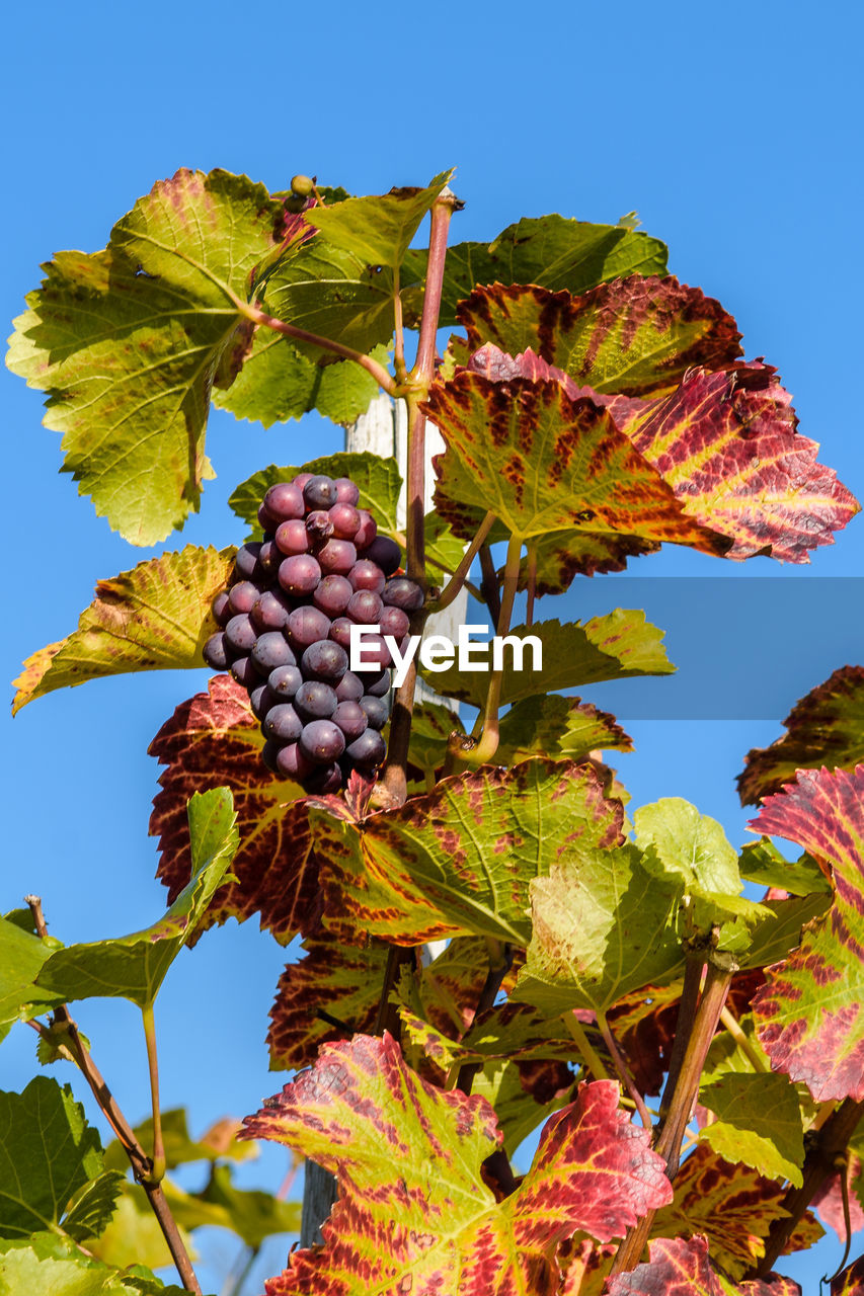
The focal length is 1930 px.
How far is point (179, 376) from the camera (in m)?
0.995
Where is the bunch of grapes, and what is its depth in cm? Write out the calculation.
Position in the image: (313, 629)
Endpoints: (310, 473), (315, 790)
Size in the image = √((315 − 310)² + (790 − 473)²) = 317 px
Real size ≈ 13.9 cm
Distance = focal length × real size / size in the image = 1930 × 13.9 / 317 = 84.6 cm
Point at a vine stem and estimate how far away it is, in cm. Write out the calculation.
Position in the image: (680, 1101)
Endpoints: (625, 1272), (726, 961)
Size in the image = √((726 − 625)² + (1272 − 961)²) = 327 px
Real size ≈ 12.4 cm
Distance = focal length × real size / size in the image = 1930 × 12.4 / 327 = 73.2 cm
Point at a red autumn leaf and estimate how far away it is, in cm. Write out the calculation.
Position in the image: (258, 808)
Endpoints: (188, 702), (287, 940)
Size in the image = √((287 − 188)² + (940 − 702)²) = 258 px
Real size ≈ 12.6 cm
Distance = focal length × real size / size in the image = 1930 × 12.6 / 258 = 94.3 cm
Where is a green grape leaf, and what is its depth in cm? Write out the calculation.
Position in the image: (461, 853)
Endpoints: (326, 894), (619, 801)
Size in the image = √((619 − 326)² + (894 − 801)²) = 307 px
Real size ≈ 12.3 cm
Distance = focal length × real size / size in the image = 1930 × 12.3 / 307 = 77.3 cm
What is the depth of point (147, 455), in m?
0.998
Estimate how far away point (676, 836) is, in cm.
75.9
